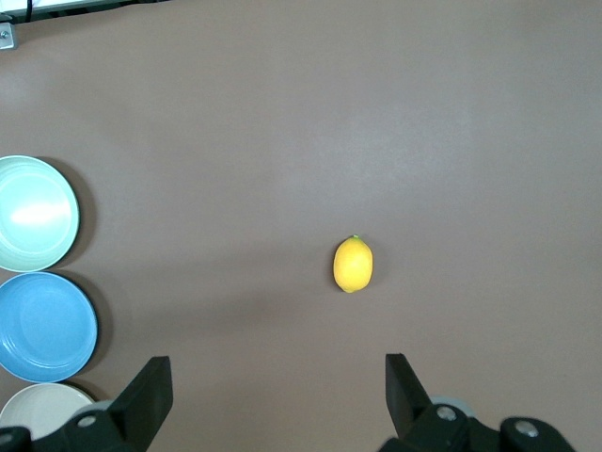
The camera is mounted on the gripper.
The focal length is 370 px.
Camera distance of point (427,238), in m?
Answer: I'd say 0.612 m.
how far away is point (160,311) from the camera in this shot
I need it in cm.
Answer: Maybe 64.0 cm.
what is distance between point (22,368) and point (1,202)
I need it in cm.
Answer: I get 29.2 cm.
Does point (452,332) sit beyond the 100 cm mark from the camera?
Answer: No.
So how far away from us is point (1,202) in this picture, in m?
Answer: 0.628 m.
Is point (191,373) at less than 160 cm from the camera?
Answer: Yes.
